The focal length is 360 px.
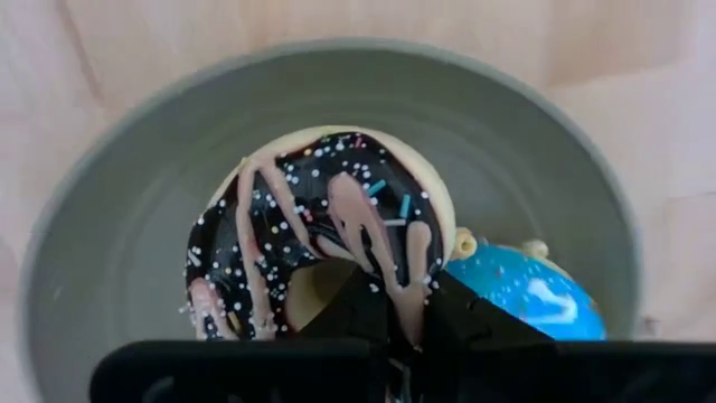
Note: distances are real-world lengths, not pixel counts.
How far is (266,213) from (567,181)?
0.110 m

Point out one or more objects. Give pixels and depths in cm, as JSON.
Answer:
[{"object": "large blue donut", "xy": [526, 292], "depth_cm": 10.8}, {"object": "grey plate", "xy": [123, 224], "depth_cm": 12.0}]

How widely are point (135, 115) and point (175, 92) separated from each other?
0.57 inches

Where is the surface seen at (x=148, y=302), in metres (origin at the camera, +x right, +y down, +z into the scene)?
(-0.076, 0.036, 0.128)

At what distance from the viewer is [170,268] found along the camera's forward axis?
12.5 centimetres

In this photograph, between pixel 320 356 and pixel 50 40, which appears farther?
pixel 50 40

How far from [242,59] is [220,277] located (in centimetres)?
6.3

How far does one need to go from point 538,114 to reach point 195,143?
114mm

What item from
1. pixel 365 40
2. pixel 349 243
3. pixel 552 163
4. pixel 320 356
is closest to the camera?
pixel 320 356

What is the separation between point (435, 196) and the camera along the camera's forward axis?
0.085m

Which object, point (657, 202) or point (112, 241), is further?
point (657, 202)

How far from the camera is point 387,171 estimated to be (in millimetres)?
82

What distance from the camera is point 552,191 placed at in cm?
13.4

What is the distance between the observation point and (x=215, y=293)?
96mm

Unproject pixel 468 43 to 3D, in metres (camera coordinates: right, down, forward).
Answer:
(0.034, -0.051, 0.115)

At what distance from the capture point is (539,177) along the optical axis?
5.17 inches

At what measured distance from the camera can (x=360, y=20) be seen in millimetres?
110

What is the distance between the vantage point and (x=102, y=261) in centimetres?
12.2
